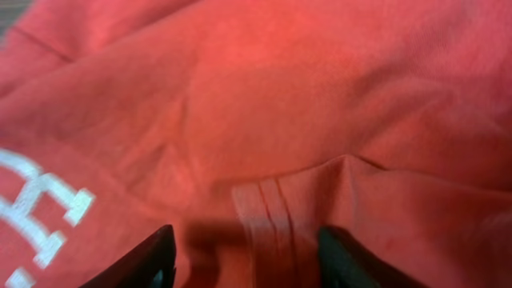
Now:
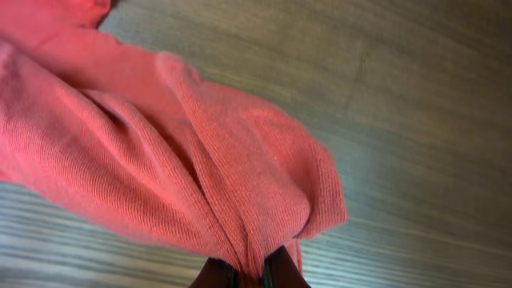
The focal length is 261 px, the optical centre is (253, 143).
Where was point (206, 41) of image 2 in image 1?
out of view
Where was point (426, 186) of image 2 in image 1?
out of view
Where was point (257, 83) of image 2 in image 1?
out of view
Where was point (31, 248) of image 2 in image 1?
out of view
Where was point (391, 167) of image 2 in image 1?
out of view
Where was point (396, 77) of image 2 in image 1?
out of view
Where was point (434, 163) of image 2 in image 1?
out of view
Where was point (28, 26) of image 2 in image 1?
out of view
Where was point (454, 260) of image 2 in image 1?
out of view
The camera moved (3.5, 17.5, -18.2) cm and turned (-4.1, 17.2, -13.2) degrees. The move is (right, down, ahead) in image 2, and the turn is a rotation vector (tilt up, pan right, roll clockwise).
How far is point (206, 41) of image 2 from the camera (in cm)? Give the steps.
Match in image 1: out of view, so can't triangulate
Depth ≈ 29.3 cm
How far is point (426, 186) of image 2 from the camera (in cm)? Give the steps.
Match in image 1: out of view, so can't triangulate
Depth ≈ 34.8 cm
